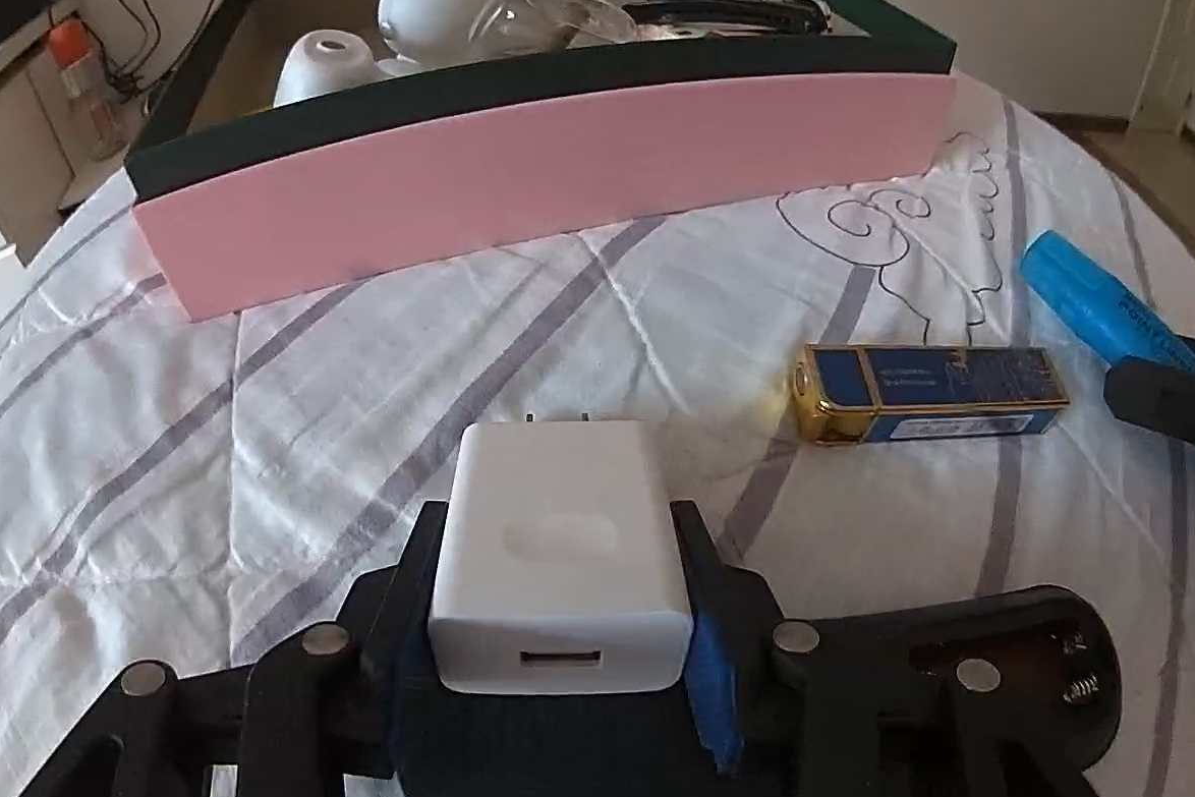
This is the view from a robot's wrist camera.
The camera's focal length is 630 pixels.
<question>Would the charger turn out narrow enough for fingers spreading to 7 cm? (yes/no)</question>
<answer>Yes.</answer>
<question>To put the charger at the box at (549, 167), which way in the frame must it move? Answer with up or down.</question>
<answer>up</answer>
<question>Moving the box at (549, 167) so it sits at the charger: farther from the camera, or closer to the camera?</question>
<answer>closer</answer>
